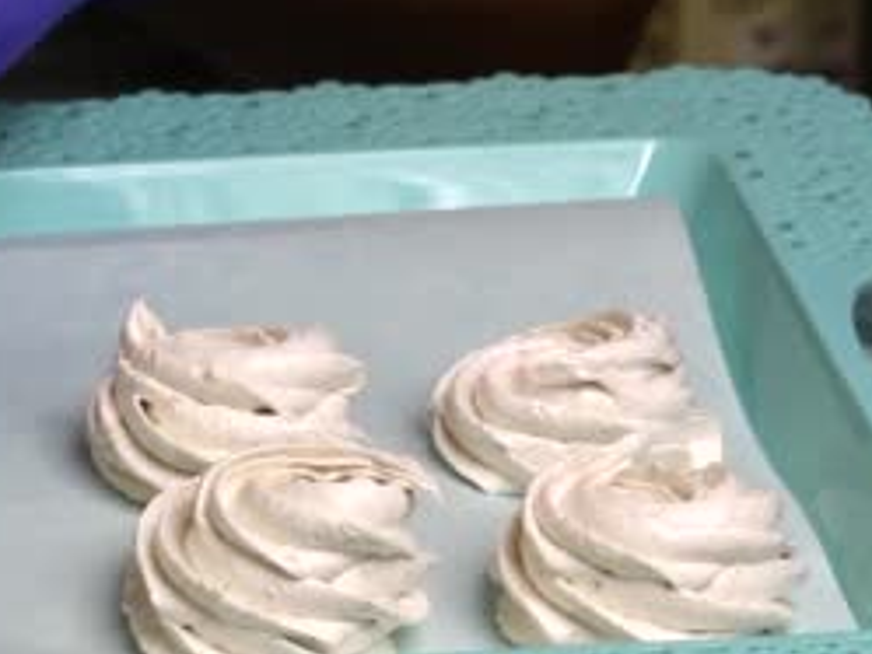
The distance between the lens and the piped meringue rosette near (x=278, y=561) is 93 cm.
